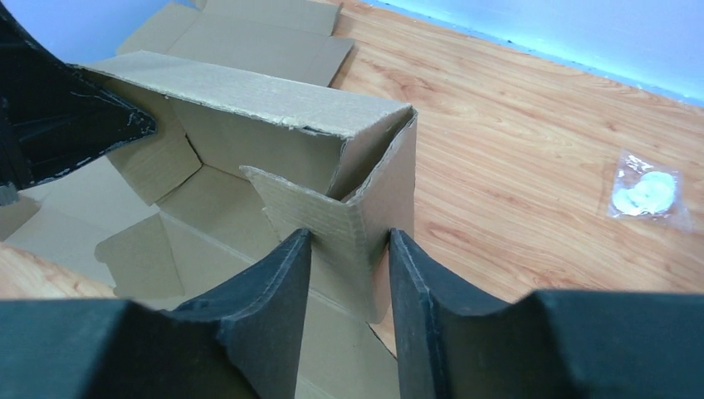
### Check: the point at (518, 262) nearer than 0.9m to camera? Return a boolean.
True

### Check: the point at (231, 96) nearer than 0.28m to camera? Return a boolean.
True

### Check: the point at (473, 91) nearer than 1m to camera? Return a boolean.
True

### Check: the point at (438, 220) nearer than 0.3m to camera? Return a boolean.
False

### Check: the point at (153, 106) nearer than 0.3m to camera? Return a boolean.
True

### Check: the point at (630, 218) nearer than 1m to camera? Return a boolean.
True

